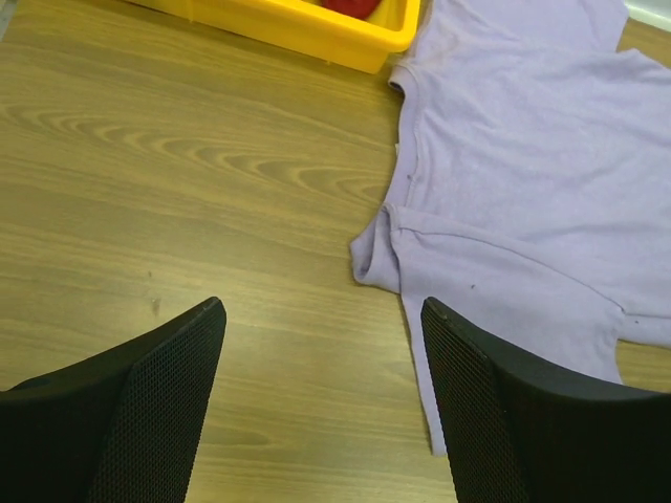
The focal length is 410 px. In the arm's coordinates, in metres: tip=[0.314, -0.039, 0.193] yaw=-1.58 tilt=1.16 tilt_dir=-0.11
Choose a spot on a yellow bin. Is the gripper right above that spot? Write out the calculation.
Yellow bin: pixel (297, 25)
Going straight down, the gripper lands at: (279, 342)
Error right in the picture ≈ 0.002 m
Error up in the picture ≈ 0.257 m
Picture right, in the arm's axes = (cos(yaw), sin(yaw)) = (cos(-1.58), sin(-1.58)) = (-0.009, -1.000)
Picture up, in the arm's axes = (-sin(yaw), cos(yaw)) = (1.000, -0.009)
Move = error right · picture right + error up · picture up = 0.002 · (-0.009, -1.000) + 0.257 · (1.000, -0.009) = (0.257, -0.004) m
Goal = tip + move = (0.314, -0.039) + (0.257, -0.004) = (0.571, -0.043) m
Distance to move = √(0.257² + (-0.004)²) = 0.257 m
Lined up (within 0.02 m)? 0.257 ≥ 0.02, so no
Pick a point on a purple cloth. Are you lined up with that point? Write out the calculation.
Purple cloth: pixel (525, 214)
Going straight down, the gripper lands at: (279, 342)
Error right in the picture ≈ 0.226 m
Error up in the picture ≈ 0.120 m
Picture right, in the arm's axes = (cos(yaw), sin(yaw)) = (cos(-1.58), sin(-1.58)) = (-0.009, -1.000)
Picture up, in the arm's axes = (-sin(yaw), cos(yaw)) = (1.000, -0.009)
Move = error right · picture right + error up · picture up = 0.226 · (-0.009, -1.000) + 0.120 · (1.000, -0.009) = (0.118, -0.227) m
Goal = tip + move = (0.314, -0.039) + (0.118, -0.227) = (0.432, -0.266) m
Distance to move = √(0.118² + (-0.227)²) = 0.256 m
Lined up (within 0.02 m)? 0.256 ≥ 0.02, so no
